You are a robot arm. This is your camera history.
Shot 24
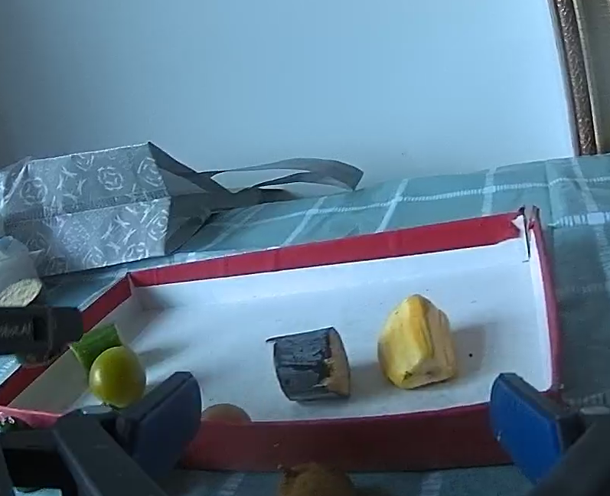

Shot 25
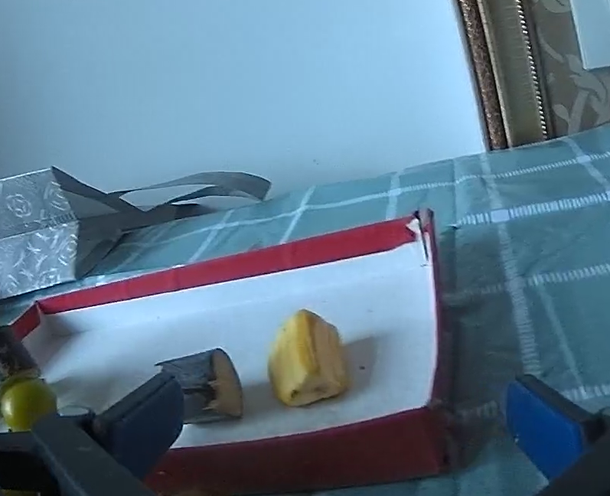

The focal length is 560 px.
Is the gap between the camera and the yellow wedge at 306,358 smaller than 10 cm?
No
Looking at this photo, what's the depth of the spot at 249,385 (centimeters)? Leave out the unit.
30.1
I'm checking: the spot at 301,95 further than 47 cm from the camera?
Yes
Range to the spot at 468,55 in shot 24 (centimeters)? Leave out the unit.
68.4
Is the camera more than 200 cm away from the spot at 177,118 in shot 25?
No
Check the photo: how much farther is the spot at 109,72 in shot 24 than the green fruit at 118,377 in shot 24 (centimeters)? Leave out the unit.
55.8
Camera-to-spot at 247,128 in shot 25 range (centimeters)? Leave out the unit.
77.3
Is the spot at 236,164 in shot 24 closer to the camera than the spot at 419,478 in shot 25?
No
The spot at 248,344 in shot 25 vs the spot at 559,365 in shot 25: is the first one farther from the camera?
Yes
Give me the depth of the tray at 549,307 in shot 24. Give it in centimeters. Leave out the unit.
25.0
